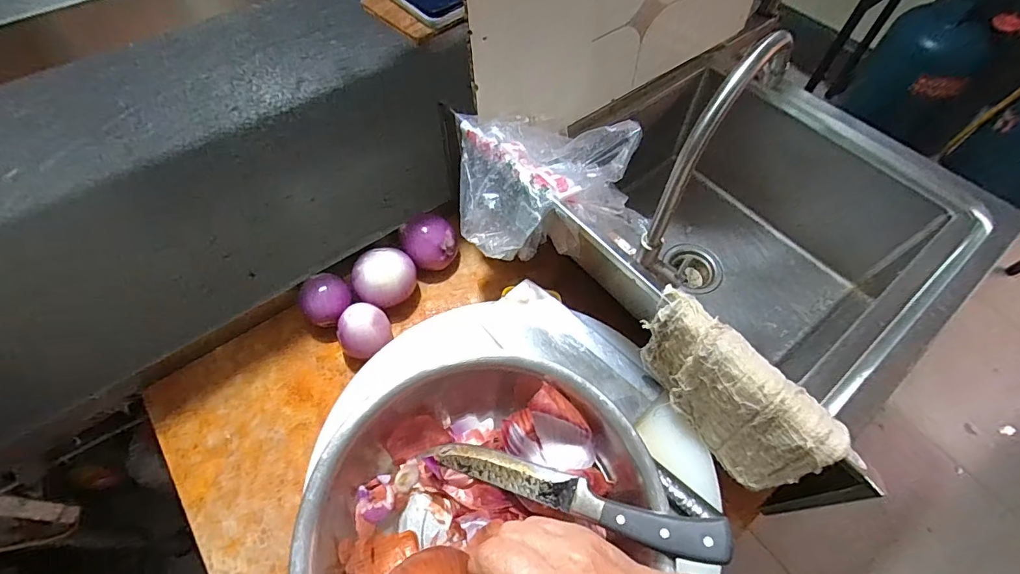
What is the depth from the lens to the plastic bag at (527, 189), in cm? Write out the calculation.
Edge pixels: (460, 223), (647, 223)
Real size parallel to the image plane ≈ 23.1 cm
Apparent size = 647 - 460 = 187 px
Focal length ≈ 470 px
Distance = focal length × real size / apparent size = 470 × 23.1 / 187 = 58.1 cm
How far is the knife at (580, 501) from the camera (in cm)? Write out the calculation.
Edge pixels: (439, 446), (730, 561)
Real size parallel to the image plane ≈ 27.2 cm
Apparent size = √((730 - 439)² + (561 - 446)²) = 313 px
Distance = focal length × real size / apparent size = 470 × 27.2 / 313 = 40.8 cm
